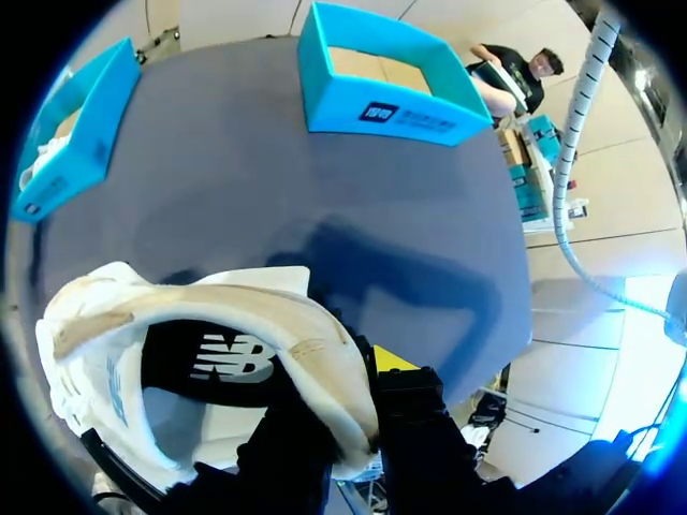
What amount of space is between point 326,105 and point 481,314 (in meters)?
0.55

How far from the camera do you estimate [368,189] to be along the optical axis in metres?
0.38

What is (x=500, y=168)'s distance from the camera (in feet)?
1.92

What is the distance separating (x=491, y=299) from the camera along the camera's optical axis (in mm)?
510

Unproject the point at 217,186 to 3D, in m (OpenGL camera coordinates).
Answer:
(-0.214, 0.118, -0.280)

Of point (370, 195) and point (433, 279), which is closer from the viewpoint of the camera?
point (370, 195)

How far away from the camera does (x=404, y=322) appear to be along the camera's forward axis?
15.61 inches

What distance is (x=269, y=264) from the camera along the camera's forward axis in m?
0.31

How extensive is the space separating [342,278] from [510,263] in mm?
518

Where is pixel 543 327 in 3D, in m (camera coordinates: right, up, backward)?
(1.571, -0.541, -1.380)

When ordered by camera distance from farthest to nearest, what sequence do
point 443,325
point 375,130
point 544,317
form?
point 544,317
point 443,325
point 375,130

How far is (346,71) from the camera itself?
1.218ft

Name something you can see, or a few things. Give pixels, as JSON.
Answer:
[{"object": "insole", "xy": [205, 366]}, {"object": "shoe", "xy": [162, 311]}]

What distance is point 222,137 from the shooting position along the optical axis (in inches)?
11.05

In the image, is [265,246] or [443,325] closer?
[265,246]

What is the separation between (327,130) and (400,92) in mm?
147

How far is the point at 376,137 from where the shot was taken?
0.40m

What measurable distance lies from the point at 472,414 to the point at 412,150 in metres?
2.22
